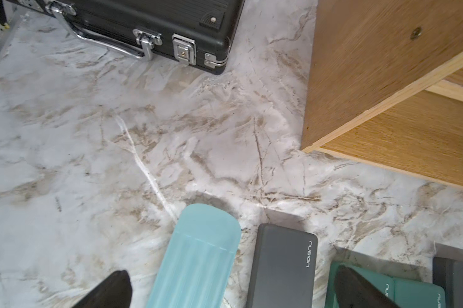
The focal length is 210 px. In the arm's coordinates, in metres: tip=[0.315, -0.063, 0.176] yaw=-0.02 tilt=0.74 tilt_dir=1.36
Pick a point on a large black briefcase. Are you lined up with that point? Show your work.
Large black briefcase: at (130, 2)
Where the gripper would land if lowered vertically: (210, 242)
Error right in the image ≈ -0.098 m
Error up in the image ≈ 0.241 m
Image right, in the arm's axes = (cos(yaw), sin(yaw)) = (cos(-0.02), sin(-0.02)) = (1.000, -0.020)
Image up, in the arm's axes = (-sin(yaw), cos(yaw)) = (0.020, 1.000)
Move = error right × image right + error up × image up = -0.098 × (1.000, -0.020) + 0.241 × (0.020, 1.000) = (-0.093, 0.243) m
Goal = tip + move = (0.315, -0.063) + (-0.093, 0.243) = (0.222, 0.180) m
Distance to move = √((-0.093)² + 0.243²) = 0.260 m
Lined up (within 0.02 m)? 0.260 ≥ 0.02, so no
